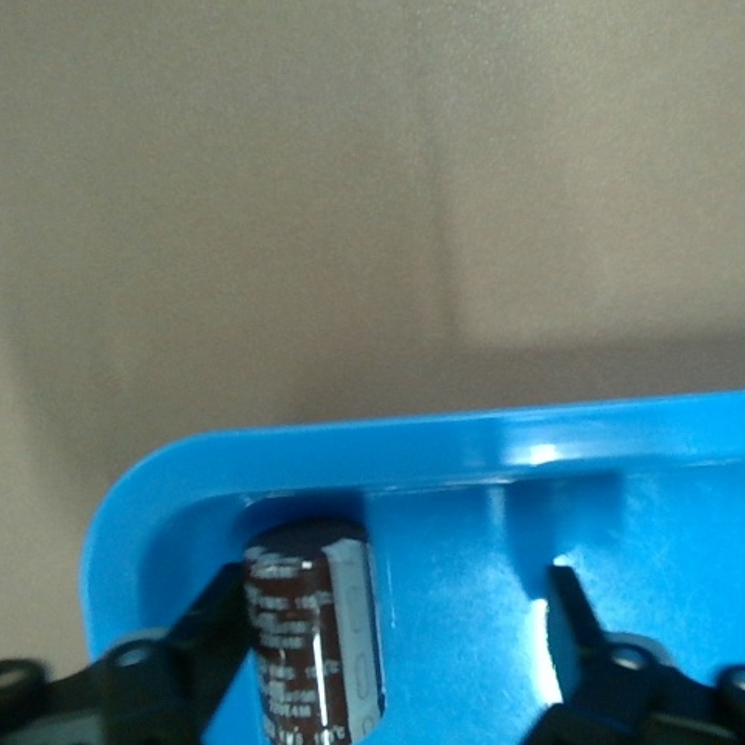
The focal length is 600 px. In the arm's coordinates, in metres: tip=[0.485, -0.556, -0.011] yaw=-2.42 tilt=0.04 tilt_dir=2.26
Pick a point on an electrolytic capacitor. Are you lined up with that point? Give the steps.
Electrolytic capacitor: pixel (309, 637)
Spot straight below the gripper: (398, 606)
Offset right in the image ~ -0.016 m
Offset up in the image ~ 0.013 m, after correcting for the viewing angle (in raw pixels, the point is below the landing spot)
Image right, in the arm's axes = (cos(yaw), sin(yaw)) = (cos(-2.42), sin(-2.42)) = (-0.751, -0.661)
Image up, in the arm's axes = (-sin(yaw), cos(yaw)) = (0.661, -0.751)
Move = offset right * image right + offset up * image up = -0.016 * (-0.751, -0.661) + 0.013 * (0.661, -0.751) = (0.021, 0.001) m
New position = tip + move = (0.485, -0.556) + (0.021, 0.001) = (0.506, -0.555) m
Distance to move = sqrt(0.021**2 + 0.001**2) = 0.021 m
Lined up (within 0.02 m)? 0.021 >= 0.02, so no
